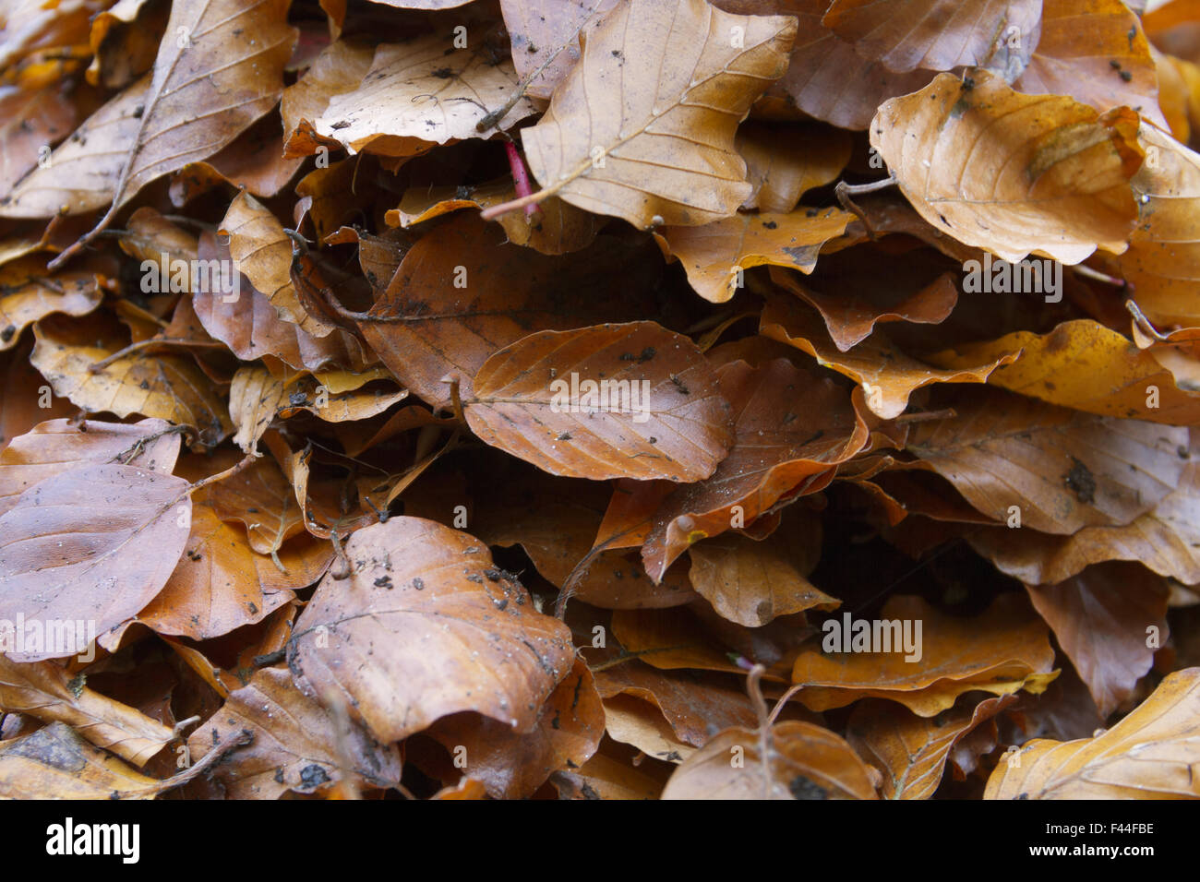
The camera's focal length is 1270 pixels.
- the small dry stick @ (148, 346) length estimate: 1.4 inches.
